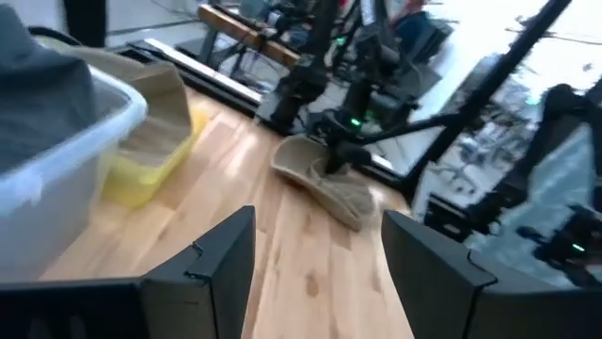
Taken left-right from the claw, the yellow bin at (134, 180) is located 21cm left.
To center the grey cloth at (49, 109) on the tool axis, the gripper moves 22cm left and 2cm up.
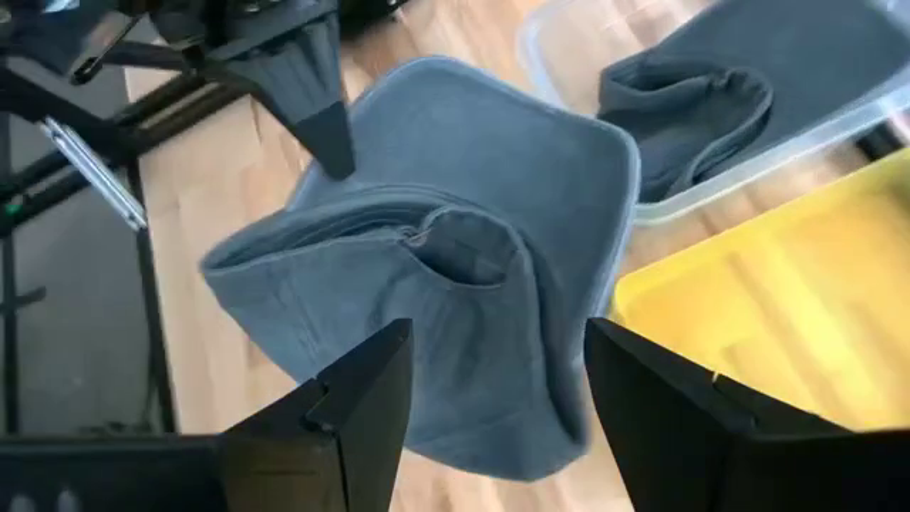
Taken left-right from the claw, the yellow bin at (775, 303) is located 25cm right.
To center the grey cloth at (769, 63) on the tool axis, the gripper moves 23cm right and 7cm up.
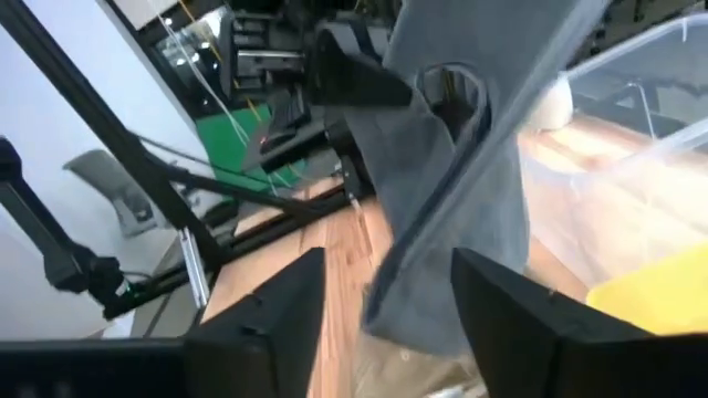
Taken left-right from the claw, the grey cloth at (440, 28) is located 4cm right.
